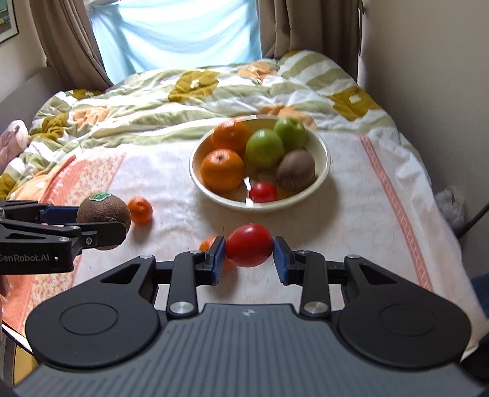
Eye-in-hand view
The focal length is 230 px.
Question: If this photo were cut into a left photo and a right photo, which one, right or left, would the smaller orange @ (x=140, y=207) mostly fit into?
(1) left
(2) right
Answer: 1

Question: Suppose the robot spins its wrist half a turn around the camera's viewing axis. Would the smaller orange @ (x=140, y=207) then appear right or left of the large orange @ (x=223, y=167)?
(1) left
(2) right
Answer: 2

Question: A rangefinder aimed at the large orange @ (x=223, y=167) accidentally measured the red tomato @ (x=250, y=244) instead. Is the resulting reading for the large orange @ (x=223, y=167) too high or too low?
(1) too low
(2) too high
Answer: 1

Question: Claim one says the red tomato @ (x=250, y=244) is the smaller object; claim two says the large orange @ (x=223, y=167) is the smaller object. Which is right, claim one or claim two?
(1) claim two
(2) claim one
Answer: 2

